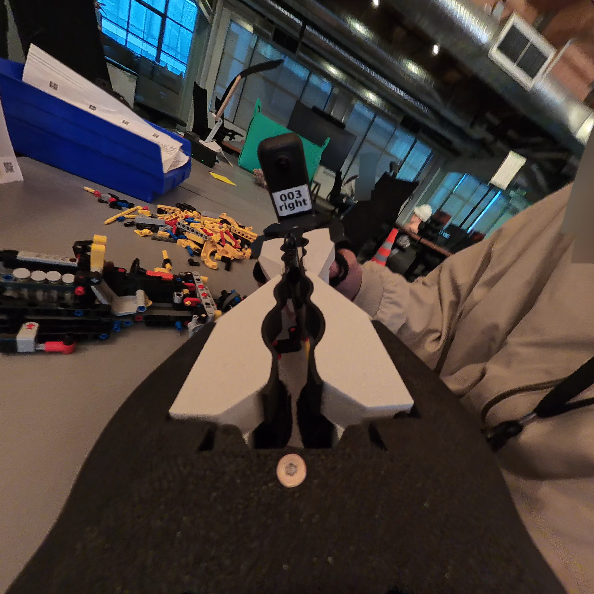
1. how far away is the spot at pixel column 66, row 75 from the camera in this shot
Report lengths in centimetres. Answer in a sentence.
The depth of the spot at pixel column 66, row 75 is 45.5 cm.
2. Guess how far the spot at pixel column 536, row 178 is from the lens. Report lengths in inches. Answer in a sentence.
The camera is separated from the spot at pixel column 536, row 178 by 182.6 in.
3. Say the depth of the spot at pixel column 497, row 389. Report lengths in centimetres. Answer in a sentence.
Looking through the camera, the spot at pixel column 497, row 389 is about 27.0 cm away.
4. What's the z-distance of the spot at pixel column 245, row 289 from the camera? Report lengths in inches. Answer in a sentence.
The spot at pixel column 245, row 289 has a depth from the camera of 14.1 in.
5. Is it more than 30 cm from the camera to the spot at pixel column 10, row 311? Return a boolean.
false
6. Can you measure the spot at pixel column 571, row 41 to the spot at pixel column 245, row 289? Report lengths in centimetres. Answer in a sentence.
The Euclidean distance from the spot at pixel column 571, row 41 to the spot at pixel column 245, row 289 measures 469.3 cm.
